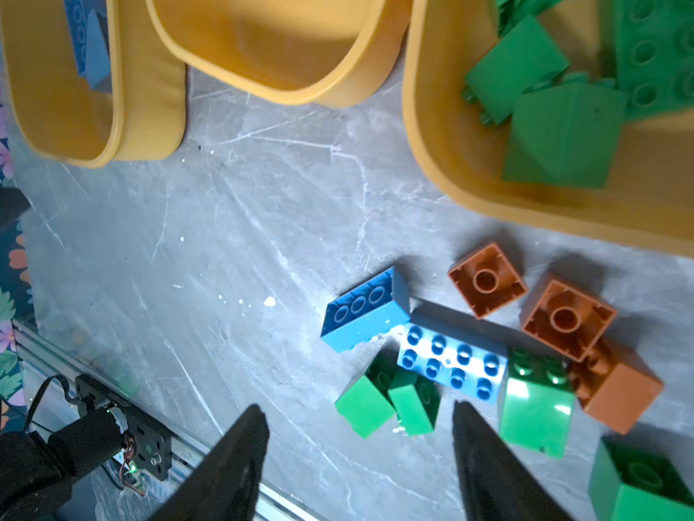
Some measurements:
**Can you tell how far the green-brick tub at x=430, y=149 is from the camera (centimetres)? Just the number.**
12.8

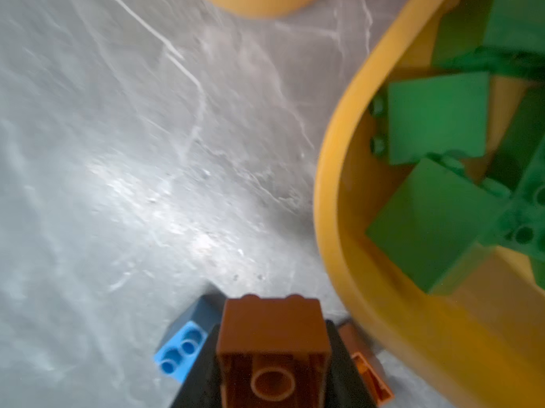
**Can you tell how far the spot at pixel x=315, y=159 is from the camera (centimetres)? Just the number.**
13.1

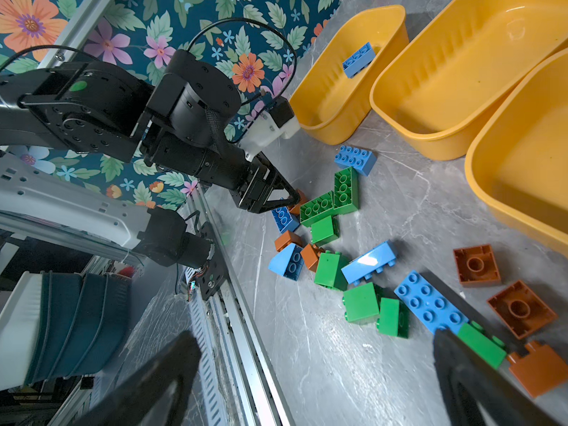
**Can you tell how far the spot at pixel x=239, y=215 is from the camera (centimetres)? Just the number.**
56.3

